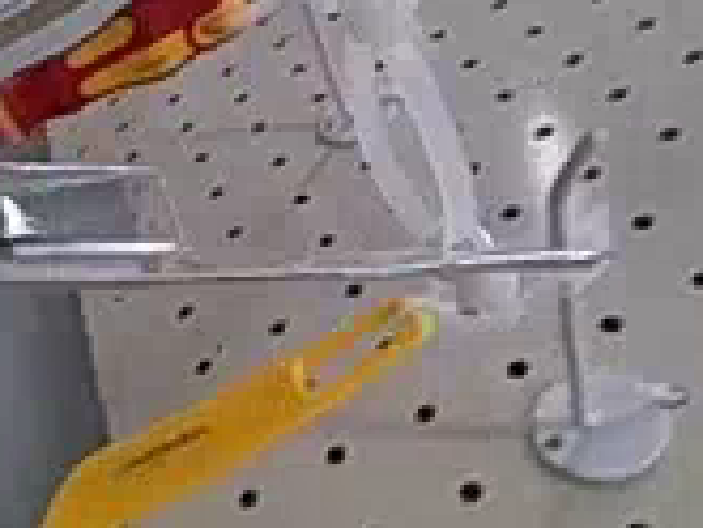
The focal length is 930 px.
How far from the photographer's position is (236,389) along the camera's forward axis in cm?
21.2

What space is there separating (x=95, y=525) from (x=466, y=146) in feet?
0.689

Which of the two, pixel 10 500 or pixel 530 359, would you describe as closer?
pixel 530 359

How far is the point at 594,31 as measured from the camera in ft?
1.241

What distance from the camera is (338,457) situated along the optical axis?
27.9cm

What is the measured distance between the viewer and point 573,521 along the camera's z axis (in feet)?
0.803

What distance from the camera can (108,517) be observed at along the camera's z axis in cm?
19.7

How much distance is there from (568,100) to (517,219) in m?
0.061

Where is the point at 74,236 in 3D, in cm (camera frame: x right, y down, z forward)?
(-3.3, -0.3, 10.5)

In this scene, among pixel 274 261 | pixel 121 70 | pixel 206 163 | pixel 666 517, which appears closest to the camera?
pixel 666 517

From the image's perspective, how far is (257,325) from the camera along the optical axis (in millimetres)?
322

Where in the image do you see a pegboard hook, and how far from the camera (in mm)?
(602,436), 255 mm

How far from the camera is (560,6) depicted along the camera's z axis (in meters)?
0.397

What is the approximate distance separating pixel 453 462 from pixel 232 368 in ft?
0.278

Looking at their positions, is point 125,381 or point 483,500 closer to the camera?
point 483,500

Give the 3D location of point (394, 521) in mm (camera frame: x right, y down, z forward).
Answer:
(10, 70, 257)

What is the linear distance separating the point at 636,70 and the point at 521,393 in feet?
0.472

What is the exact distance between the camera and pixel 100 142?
17.31 inches
